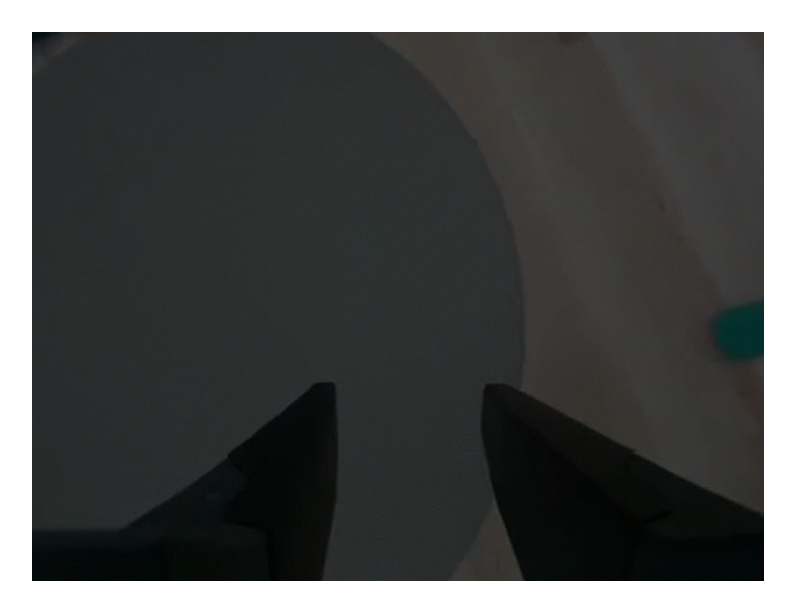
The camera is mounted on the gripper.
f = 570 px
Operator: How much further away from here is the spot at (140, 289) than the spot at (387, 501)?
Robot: It's 1.8 in deeper.
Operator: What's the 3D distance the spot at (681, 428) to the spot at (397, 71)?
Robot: 7.9 in
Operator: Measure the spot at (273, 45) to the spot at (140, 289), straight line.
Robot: Estimated: 5.8 in.
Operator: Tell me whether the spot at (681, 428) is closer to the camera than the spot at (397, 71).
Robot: Yes.
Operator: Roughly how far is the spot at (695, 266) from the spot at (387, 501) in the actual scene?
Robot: Just about 6.3 in.
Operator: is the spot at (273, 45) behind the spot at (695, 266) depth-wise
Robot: Yes.
